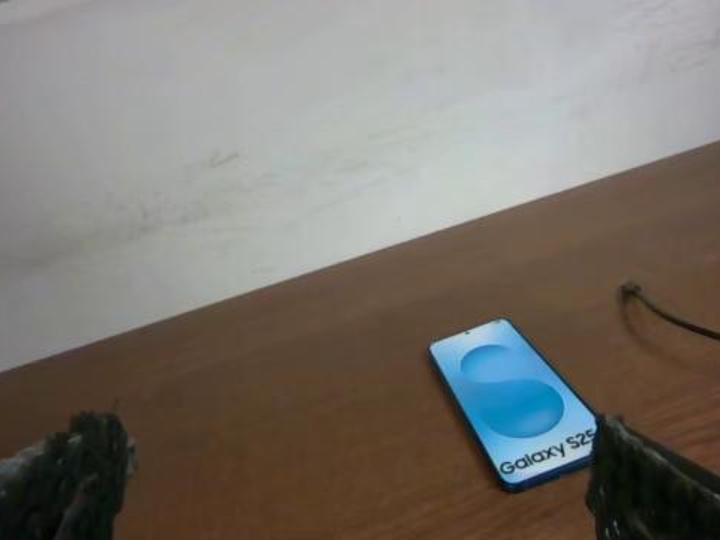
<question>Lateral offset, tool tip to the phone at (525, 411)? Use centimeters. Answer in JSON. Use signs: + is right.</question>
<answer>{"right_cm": 10.7}</answer>
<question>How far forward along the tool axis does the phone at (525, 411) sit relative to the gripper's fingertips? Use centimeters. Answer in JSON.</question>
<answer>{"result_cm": 18.4}</answer>
